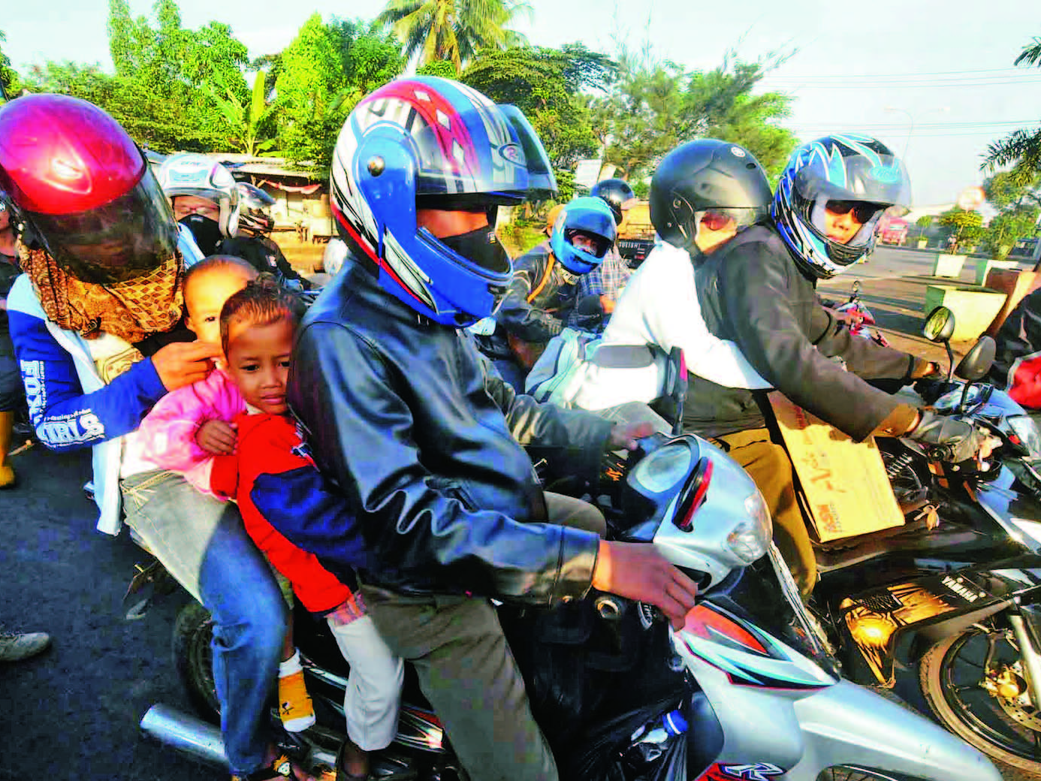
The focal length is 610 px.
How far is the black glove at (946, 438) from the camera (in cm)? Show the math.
Edges: (919, 417), (979, 451)
Actual size: about 24.7 cm
Size in pixels = sqrt((979 - 919)^2 + (451 - 417)^2) = 69 px
Distance = focal length * actual size / size in pixels = 610 * 24.7 / 69 = 218.4 cm
